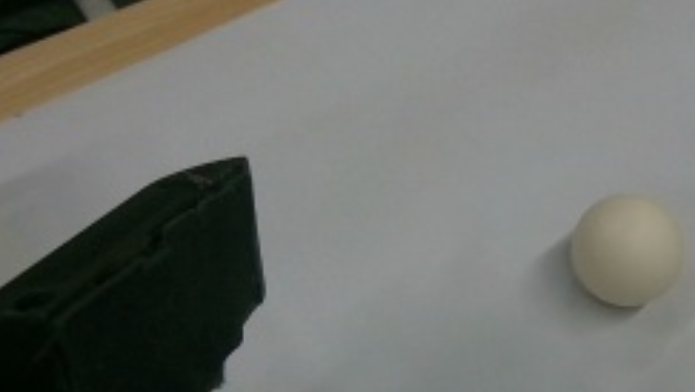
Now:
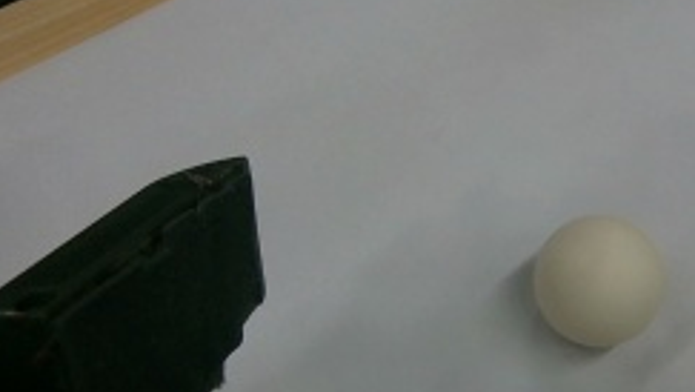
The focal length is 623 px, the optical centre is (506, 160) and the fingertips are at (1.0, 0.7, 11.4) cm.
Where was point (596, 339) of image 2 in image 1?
[627, 297]
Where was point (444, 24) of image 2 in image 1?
[470, 50]
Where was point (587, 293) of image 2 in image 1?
[619, 255]
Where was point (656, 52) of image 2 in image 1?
[662, 74]
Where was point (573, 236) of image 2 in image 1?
[604, 209]
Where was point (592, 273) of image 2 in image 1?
[623, 239]
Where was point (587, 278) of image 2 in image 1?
[619, 243]
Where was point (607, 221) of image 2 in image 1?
[633, 198]
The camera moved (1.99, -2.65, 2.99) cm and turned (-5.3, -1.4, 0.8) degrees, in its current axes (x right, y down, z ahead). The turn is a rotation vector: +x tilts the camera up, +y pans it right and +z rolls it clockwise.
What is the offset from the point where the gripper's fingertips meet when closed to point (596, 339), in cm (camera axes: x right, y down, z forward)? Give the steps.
In image 1: (627, 297)
Lens distortion: small
Without the rotation = (627, 297) rotated by (5.3, 1.4, -0.8) degrees = (642, 236)
Shift in y = 236 - 339 = -103 px
Pixels from centre = 236 - 160 = 76 px
Depth = (focal length * move down - pixels from centre * move ahead) / shift = (623 * (-2.65) - 76 * 2.99) / (-103) = (-1650.95 - 227.24) / (-103) = -1878.19 / (-103) = 18.2 cm
Right of the camera = (x - centre x) * depth / focal length = (596 - 506) * 18.2 / 623 = 2.6 cm
Down from the camera = (y - centre y) * depth / focal length = (339 - 160) * 18.2 / 623 = 5.2 cm
Offset = (right, down, depth) - fingertips = (2.6, 5.2, 18.2) - (1.0, 0.7, 11.4) = (1.6, 4.5, 6.8) cm
Between the fingers? no
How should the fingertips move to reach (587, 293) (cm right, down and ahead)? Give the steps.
In image 1: (619, 255)
Lens distortion: small
Without the rotation = (619, 255) rotated by (5.3, 1.4, -0.8) degrees = (635, 195)
Shift in y = 195 - 293 = -98 px
Pixels from centre = 195 - 160 = 35 px
Depth = (focal length * move down - pixels from centre * move ahead) / shift = (623 * (-2.65) - 35 * 2.99) / (-98) = (-1650.95 - 104.65) / (-98) = -1755.6 / (-98) = 17.9 cm
Right of the camera = (x - centre x) * depth / focal length = (587 - 506) * 17.9 / 623 = 2.3 cm
Down from the camera = (y - centre y) * depth / focal length = (293 - 160) * 17.9 / 623 = 3.8 cm
Offset = (right, down, depth) - fingertips = (2.3, 3.8, 17.9) - (1.0, 0.7, 11.4) = (1.3, 3.1, 6.5) cm
Between the fingers? no
